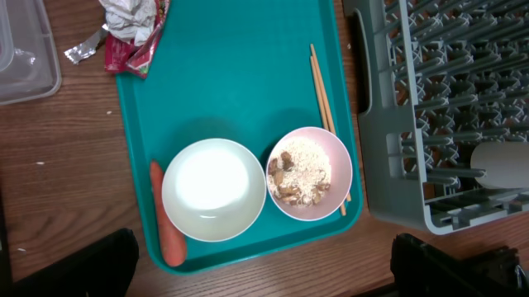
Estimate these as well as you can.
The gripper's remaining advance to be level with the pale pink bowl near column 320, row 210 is 21.6 cm.
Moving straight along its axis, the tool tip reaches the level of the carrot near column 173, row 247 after 16.3 cm.
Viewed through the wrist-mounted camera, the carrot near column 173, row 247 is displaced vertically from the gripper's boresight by 17.2 cm down.
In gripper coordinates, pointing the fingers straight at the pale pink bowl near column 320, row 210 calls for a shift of 7.4 cm right and 16.0 cm down.
